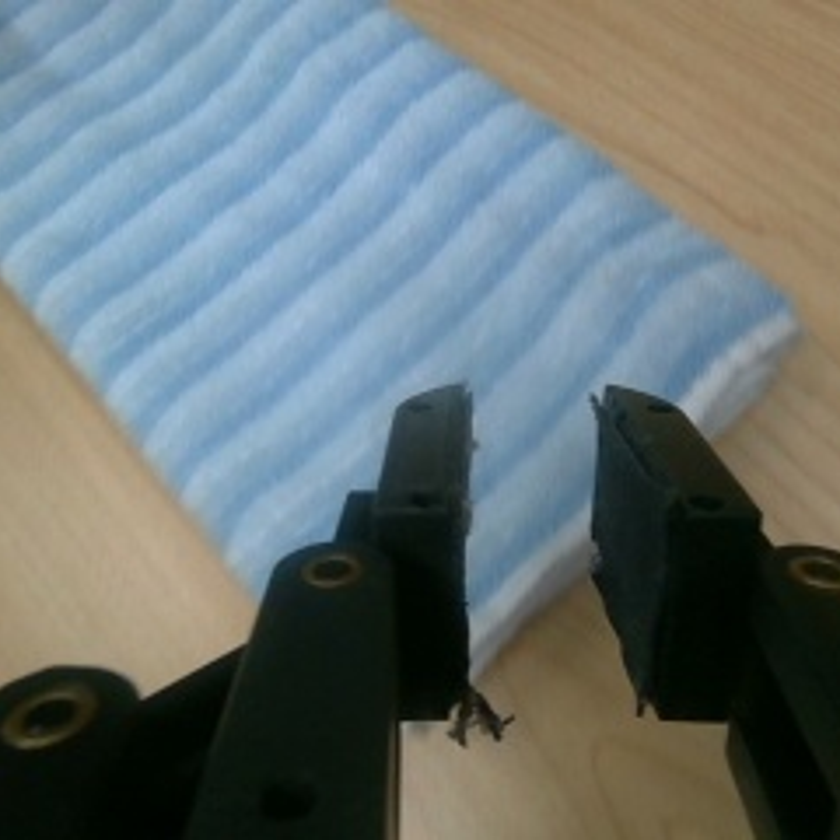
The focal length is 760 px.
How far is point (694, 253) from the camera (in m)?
0.202
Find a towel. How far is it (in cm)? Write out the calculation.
Pixel: (302, 236)
Edge pixels: (122, 426), (475, 67)
Apparent span = √((475 - 122)² + (426 - 67)²) = 503 px
Physical span ≈ 15.2 cm
Distance from the camera = focal length × physical span / apparent span = 760 × 15.2 / 503 = 23.0 cm
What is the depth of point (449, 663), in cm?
8.0
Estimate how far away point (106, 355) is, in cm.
21.9
